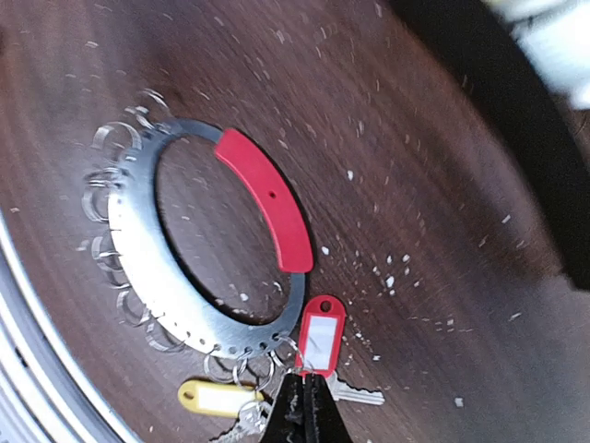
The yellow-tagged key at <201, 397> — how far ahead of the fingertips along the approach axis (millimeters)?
34
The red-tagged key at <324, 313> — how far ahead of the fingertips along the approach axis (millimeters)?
62
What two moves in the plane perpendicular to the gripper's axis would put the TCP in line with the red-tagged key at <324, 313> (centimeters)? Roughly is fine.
1 to the right, 2 down
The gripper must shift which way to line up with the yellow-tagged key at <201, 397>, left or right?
left
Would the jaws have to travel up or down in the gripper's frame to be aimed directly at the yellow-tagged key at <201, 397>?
down
